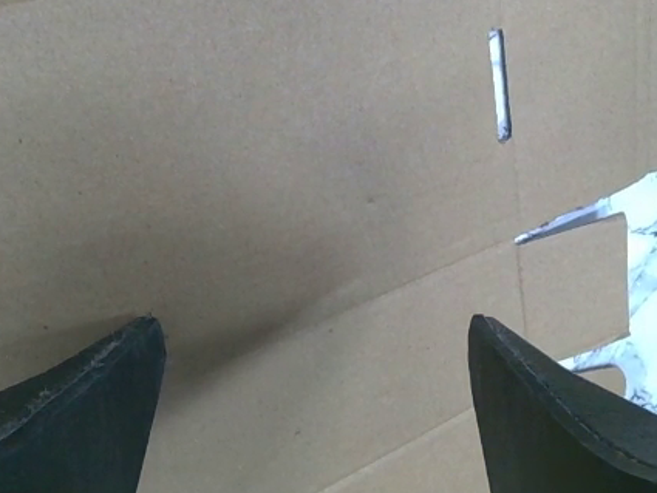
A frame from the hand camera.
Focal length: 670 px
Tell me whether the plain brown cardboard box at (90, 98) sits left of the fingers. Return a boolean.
true

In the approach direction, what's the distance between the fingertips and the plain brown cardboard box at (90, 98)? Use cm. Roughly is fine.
3

